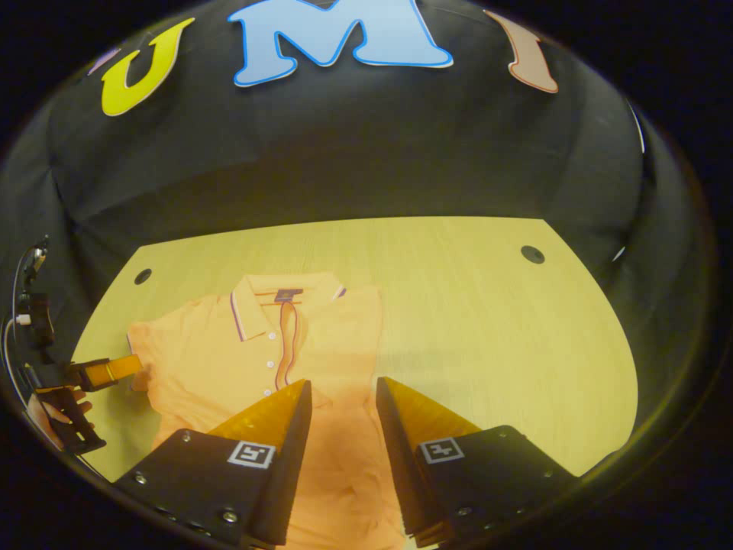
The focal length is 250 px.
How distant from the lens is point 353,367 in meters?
0.27

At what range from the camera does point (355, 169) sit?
1.412ft

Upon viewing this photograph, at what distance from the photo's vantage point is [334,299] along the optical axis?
0.35 m

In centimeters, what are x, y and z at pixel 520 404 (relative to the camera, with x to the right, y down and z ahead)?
(19.1, 17.1, 21.1)

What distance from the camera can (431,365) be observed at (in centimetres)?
27.1

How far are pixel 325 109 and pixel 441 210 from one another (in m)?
0.34

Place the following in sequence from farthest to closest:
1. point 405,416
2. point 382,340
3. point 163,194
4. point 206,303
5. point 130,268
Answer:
point 130,268, point 163,194, point 206,303, point 382,340, point 405,416

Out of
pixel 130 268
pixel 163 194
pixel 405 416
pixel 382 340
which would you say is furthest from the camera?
pixel 130 268

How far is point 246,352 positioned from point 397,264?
0.29m

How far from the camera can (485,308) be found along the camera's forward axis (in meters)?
0.34

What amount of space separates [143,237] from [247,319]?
565 mm

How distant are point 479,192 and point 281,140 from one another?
16.72 inches

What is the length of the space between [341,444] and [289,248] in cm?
40.3

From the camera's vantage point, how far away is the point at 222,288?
0.39 meters

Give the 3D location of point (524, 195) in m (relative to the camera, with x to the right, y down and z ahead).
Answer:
(0.384, -0.214, 0.470)

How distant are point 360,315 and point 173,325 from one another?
0.32 m

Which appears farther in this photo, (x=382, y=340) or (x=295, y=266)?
(x=295, y=266)

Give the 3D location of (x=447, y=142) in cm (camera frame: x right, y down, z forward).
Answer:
(15.8, -28.0, 37.9)

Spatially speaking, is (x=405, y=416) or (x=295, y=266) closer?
(x=405, y=416)

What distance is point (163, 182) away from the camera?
1.237 feet

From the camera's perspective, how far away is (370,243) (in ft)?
1.55

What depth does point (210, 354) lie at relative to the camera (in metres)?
0.28

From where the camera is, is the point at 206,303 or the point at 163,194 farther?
the point at 163,194
